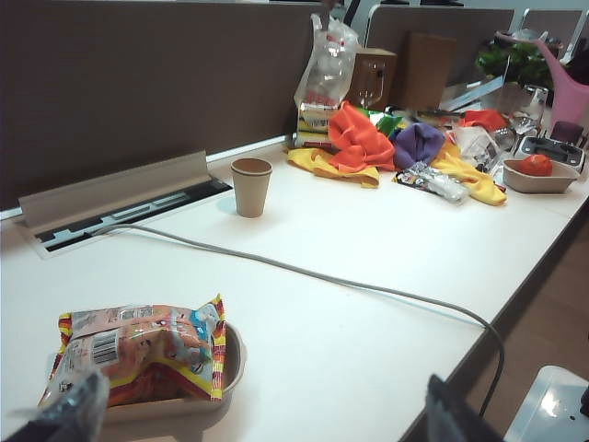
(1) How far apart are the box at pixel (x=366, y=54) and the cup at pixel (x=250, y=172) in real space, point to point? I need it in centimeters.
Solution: Just about 53.7 cm.
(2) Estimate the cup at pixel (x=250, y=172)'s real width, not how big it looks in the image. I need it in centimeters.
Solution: I'd estimate 6.0 cm.
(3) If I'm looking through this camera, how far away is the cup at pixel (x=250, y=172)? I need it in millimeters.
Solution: 811 mm or so.
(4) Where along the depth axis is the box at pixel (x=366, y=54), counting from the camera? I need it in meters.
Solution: It's about 1.115 m away.
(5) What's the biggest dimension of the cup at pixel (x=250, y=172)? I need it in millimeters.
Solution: About 114 mm, I think.
